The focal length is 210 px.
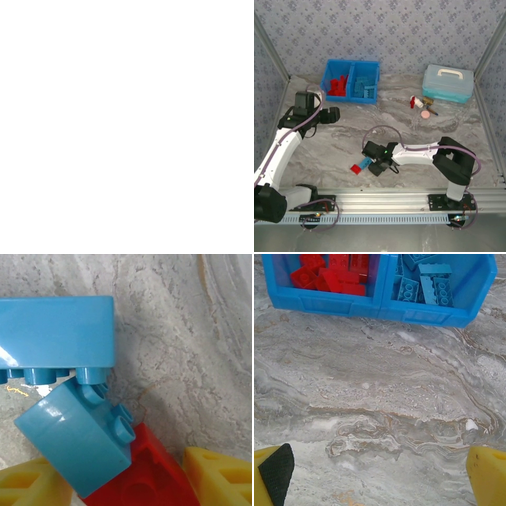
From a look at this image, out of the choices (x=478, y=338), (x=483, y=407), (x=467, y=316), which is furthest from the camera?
(x=478, y=338)

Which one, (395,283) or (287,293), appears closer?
(287,293)

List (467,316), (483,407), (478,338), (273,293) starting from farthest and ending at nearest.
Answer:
(478,338), (483,407), (467,316), (273,293)

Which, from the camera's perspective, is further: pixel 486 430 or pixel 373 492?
pixel 486 430

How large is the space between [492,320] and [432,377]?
0.618 feet

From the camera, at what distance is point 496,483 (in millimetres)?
72

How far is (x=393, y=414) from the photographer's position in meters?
0.310

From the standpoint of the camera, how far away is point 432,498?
28.6 centimetres

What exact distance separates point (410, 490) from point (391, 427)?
8.9cm

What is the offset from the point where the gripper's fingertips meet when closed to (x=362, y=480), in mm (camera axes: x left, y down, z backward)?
(22, 101, -182)

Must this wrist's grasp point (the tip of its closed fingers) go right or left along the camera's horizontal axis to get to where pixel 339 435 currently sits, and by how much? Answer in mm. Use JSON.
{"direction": "left", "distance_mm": 55}

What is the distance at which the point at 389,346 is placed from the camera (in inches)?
13.49

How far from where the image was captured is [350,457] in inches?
11.04

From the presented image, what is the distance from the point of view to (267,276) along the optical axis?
25.5 centimetres

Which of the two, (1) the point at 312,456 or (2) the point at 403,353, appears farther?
(2) the point at 403,353

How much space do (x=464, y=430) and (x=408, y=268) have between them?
0.305 metres

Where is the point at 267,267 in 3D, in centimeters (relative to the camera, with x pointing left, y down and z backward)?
(14.0, -14.0, -24.9)

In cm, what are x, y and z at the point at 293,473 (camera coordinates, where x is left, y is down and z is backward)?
(11.1, 12.0, -26.1)

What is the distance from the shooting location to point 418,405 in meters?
0.323

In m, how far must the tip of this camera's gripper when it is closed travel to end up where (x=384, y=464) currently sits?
0.211

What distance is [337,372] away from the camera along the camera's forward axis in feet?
1.024

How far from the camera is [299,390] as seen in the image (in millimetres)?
293

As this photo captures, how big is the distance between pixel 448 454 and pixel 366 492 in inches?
5.21

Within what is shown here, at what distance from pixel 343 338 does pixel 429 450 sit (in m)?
0.218

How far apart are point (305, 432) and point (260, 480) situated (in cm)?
22.1

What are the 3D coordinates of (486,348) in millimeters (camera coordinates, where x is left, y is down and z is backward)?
(-196, -59, -383)

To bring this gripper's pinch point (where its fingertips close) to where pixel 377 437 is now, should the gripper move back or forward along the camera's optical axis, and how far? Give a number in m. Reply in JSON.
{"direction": "forward", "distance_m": 0.203}
